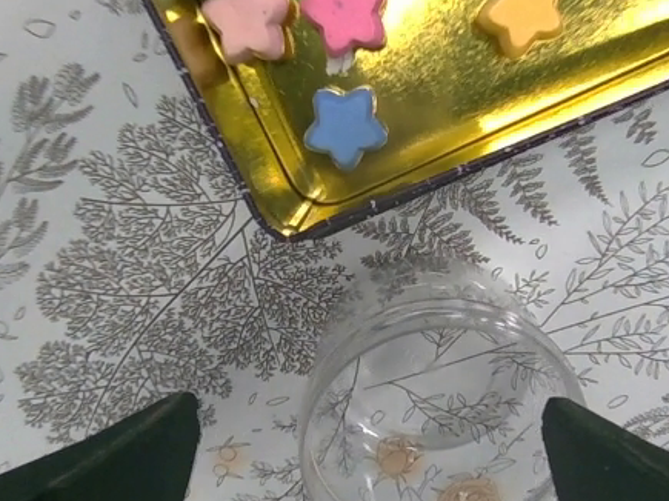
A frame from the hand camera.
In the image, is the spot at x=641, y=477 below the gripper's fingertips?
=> Yes.
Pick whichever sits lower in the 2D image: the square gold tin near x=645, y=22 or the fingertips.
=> The fingertips are lower in the 2D image.
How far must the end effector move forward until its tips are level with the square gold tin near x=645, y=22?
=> About 100 millimetres.
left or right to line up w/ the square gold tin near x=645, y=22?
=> Looks like right.
